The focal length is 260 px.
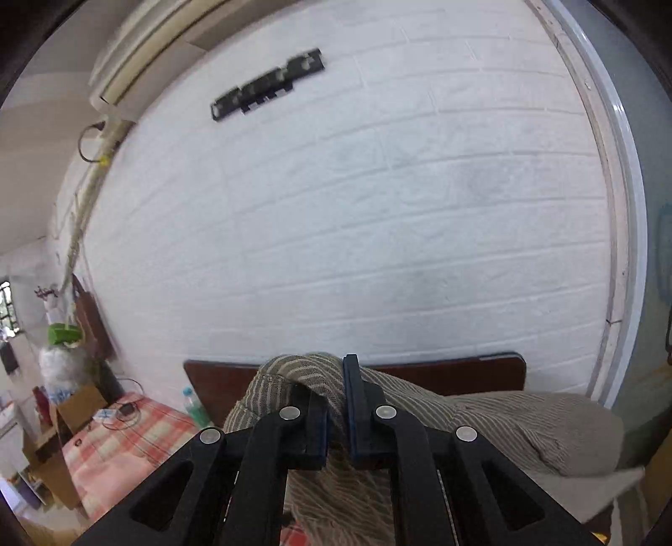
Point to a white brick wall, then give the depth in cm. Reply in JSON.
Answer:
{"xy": [357, 231], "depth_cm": 40.2}

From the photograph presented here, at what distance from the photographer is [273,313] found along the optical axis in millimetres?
510

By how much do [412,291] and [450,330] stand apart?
3.64 inches

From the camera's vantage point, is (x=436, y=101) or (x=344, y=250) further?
(x=344, y=250)

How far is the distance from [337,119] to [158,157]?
1.674 ft

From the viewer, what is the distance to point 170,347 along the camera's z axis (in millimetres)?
703

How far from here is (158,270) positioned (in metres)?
0.617

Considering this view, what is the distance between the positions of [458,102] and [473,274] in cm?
26.2

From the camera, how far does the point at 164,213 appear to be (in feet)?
1.803

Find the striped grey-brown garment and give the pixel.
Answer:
(483, 424)

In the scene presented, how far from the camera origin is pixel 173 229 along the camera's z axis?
55.1 centimetres

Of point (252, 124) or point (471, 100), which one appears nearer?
point (471, 100)

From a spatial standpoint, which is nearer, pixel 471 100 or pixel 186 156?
pixel 471 100

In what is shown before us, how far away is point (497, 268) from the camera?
33.1 cm

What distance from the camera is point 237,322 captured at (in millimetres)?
554

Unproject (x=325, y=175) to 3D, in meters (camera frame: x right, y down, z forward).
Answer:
(-0.016, -0.186, 0.391)

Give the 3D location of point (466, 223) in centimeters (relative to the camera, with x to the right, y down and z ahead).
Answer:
(18.8, -9.7, 33.2)

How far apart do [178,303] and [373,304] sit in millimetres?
529

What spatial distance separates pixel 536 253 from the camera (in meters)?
0.297
